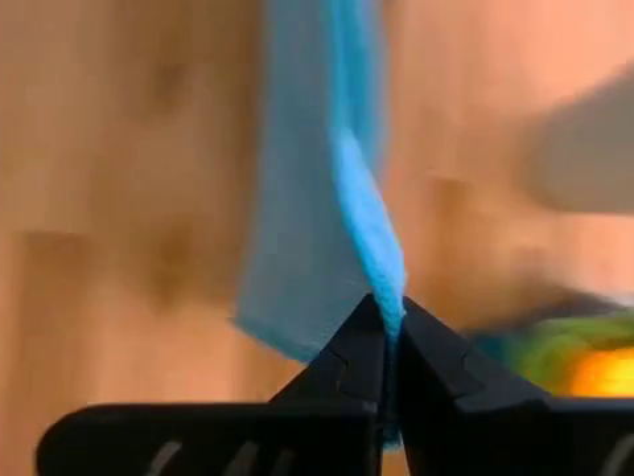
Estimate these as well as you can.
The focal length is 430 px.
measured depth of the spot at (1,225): 25.1 cm
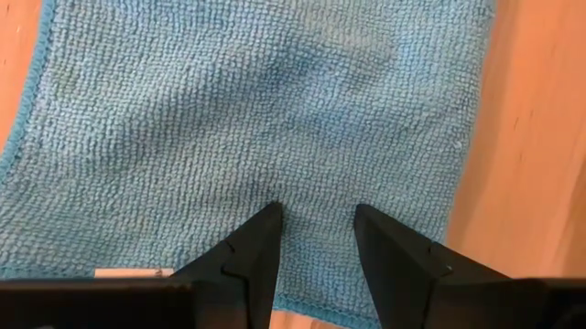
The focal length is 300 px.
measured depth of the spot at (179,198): 10.4 cm
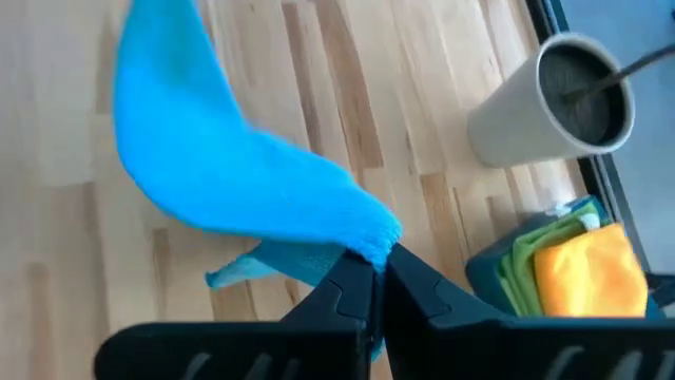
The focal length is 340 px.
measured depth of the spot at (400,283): 7.4 cm
